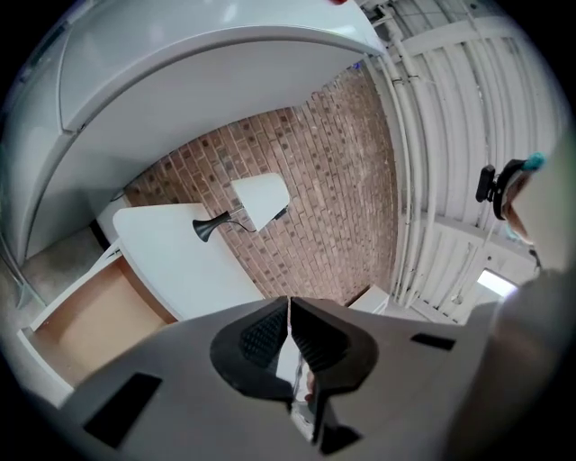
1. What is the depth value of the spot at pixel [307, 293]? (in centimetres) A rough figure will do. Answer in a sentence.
The range from the camera to the spot at pixel [307, 293] is 123 centimetres.
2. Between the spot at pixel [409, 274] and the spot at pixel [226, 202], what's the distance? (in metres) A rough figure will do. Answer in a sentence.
The estimated distance from the spot at pixel [226, 202] to the spot at pixel [409, 274] is 2.61 metres.
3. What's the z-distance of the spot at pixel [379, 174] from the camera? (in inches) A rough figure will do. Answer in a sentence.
The range from the camera to the spot at pixel [379, 174] is 46 inches.
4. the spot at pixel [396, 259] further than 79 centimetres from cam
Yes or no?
yes
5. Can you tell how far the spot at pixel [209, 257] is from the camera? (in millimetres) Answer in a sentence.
The spot at pixel [209, 257] appears at a camera distance of 463 millimetres.
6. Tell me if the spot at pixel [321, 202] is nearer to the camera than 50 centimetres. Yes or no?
no
